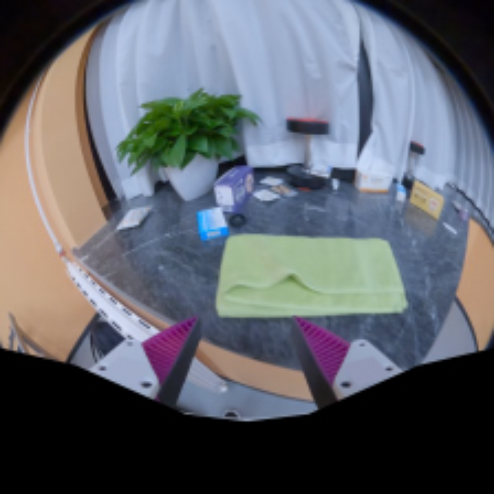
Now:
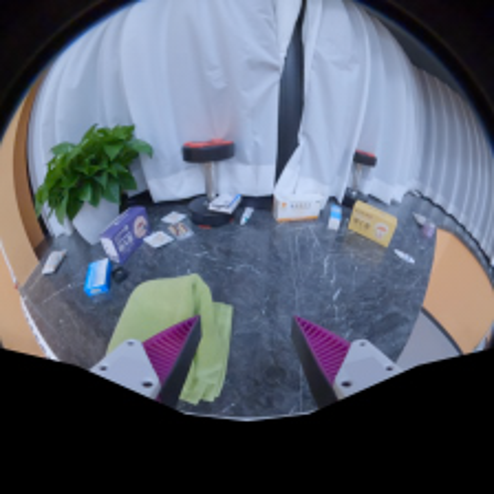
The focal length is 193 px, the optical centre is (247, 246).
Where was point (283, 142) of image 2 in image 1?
[362, 127]
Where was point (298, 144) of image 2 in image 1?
[372, 130]
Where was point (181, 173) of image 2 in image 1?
[278, 143]
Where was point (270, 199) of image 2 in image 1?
[352, 172]
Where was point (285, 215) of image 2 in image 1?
[366, 185]
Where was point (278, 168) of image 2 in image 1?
[359, 148]
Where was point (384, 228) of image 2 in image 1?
[435, 202]
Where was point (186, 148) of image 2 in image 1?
[290, 121]
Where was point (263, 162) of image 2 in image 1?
[349, 141]
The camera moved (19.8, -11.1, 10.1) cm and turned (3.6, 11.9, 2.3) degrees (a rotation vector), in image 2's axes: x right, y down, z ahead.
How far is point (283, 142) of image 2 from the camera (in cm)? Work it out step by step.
Same point in image 1: (362, 127)
Lens distortion: too large to triangulate
Depth by eye ~ 56.4 cm
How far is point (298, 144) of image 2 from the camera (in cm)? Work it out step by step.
Same point in image 1: (372, 130)
Lens distortion: too large to triangulate
Depth by eye ~ 57.7 cm
